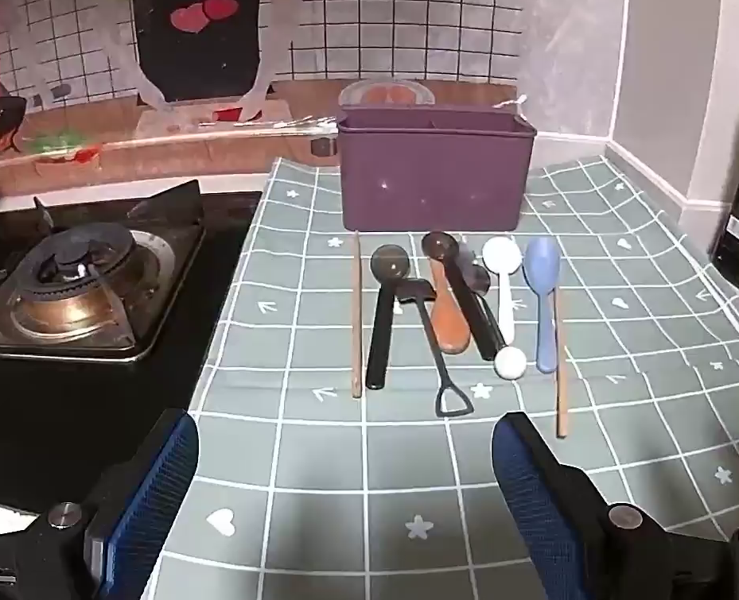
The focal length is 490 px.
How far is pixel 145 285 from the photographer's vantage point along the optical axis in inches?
15.26

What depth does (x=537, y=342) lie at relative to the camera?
1.141ft

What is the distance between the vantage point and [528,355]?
337mm

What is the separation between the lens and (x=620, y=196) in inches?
20.53

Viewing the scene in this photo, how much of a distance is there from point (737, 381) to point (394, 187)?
1.146 feet

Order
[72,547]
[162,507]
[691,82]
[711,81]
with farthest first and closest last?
[691,82] → [711,81] → [162,507] → [72,547]

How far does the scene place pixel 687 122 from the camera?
423mm

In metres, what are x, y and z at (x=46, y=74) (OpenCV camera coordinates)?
(-0.440, -0.309, 0.510)

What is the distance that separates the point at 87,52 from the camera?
1.650 ft

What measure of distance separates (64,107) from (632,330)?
72.2cm

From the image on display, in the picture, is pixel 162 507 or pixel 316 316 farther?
pixel 316 316

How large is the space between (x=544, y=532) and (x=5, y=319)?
43.6 centimetres

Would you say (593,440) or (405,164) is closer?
(593,440)

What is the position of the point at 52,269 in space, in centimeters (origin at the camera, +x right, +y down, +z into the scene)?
(-27.5, -2.5, 36.1)

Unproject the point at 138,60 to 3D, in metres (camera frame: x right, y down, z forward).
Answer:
(-0.292, -0.306, 0.519)

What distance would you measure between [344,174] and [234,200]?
0.496 ft

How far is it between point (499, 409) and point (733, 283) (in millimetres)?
336

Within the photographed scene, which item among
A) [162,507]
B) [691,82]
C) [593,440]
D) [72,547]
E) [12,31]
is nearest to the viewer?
[72,547]

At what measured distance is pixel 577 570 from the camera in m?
0.064

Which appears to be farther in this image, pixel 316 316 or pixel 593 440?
pixel 316 316

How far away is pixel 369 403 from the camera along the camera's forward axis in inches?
11.81

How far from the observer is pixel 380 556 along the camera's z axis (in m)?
0.215

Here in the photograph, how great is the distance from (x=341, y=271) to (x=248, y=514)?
0.238m
